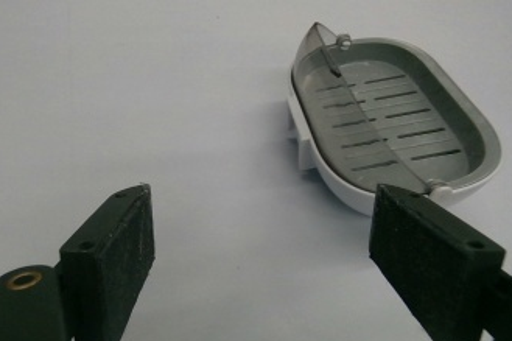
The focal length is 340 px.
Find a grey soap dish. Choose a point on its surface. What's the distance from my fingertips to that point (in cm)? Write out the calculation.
Where the fingertips would meet: at (256, 209), depth ≈ 11.4 cm
Grey soap dish: at (391, 128), depth ≈ 18.8 cm
Forward = object depth − fingertip depth = 18.8 − 11.4 = 7.4 cm
Right of the fingertips ≈ 8.2 cm
Down from the fingertips ≈ -4.0 cm
Straight-line distance = √(forward² + right² + down²) = √(7.4² + 8.2² + (-4.0)²) = 11.7 cm
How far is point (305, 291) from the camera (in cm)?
15.8
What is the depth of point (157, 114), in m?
0.22
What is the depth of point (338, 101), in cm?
18.3
